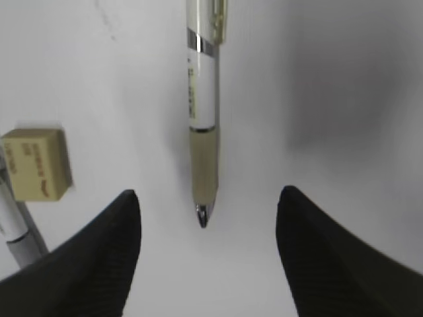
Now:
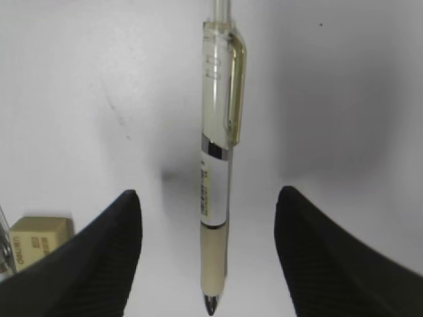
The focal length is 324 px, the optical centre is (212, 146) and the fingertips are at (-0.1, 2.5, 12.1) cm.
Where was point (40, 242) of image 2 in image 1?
[32, 149]
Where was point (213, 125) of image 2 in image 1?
[197, 17]
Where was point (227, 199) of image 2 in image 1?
[215, 100]
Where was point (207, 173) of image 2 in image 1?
[193, 71]
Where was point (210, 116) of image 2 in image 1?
[195, 8]
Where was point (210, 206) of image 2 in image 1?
[197, 107]
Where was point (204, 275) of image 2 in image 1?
[195, 181]
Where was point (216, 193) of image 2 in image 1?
[203, 92]
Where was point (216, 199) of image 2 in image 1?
[203, 99]
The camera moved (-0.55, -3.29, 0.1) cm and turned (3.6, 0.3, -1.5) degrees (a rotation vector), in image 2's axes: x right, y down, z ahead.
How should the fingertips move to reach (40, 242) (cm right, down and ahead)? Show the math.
In image 1: (32, 149)
Lens distortion: small
Corrected for the turn = (32, 149) rotated by (-3.6, -0.3, 1.5) degrees = (29, 165)
Disparity in y = 165 − 242 = -77 px
Pixels from centre = 165 − 146 = 19 px
Depth = (focal length × move down − pixels from centre × move ahead) ÷ disparity = (324 × (-3.29) − 19 × 0.1) ÷ (-77) = (-1065.96 − 1.9) ÷ (-77) = -1067.86 ÷ (-77) = 13.9 cm
Right of the camera = (x − centre x) × depth ÷ focal length = (40 − 212) × 13.9 ÷ 324 = -7.4 cm
Down from the camera = (y − centre y) × depth ÷ focal length = (242 − 146) × 13.9 ÷ 324 = 4.1 cm
From the fingertips = (right, down, depth) − fingertips = (-7.4, 4.1, 13.9) − (-0.1, 2.5, 12.1) = (-7.3, 1.6, 1.8) cm
If I closed now, would that point be between the fingertips? no
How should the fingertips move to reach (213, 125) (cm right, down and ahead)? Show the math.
In image 1: (197, 17)
Lens distortion: small
Corrected for the turn = (197, 17) rotated by (-3.6, -0.3, 1.5) degrees = (199, 40)
Disparity in y = 40 − 125 = -85 px
Pixels from centre = 40 − 146 = -106 px
Depth = (focal length × move down − pixels from centre × move ahead) ÷ disparity = (324 × (-3.29) − (-106) × 0.1) ÷ (-85) = (-1065.96 − (-10.6)) ÷ (-85) = -1055.36 ÷ (-85) = 12.4 cm
Right of the camera = (x − centre x) × depth ÷ focal length = (213 − 212) × 12.4 ÷ 324 = 0.0 cm
Down from the camera = (y − centre y) × depth ÷ focal length = (125 − 146) × 12.4 ÷ 324 = -0.8 cm
From the fingertips = (right, down, depth) − fingertips = (0.0, -0.8, 12.4) − (-0.1, 2.5, 12.1) = (0.1, -3.3, 0.3) cm
If I closed now, would that point be between the fingertips? no
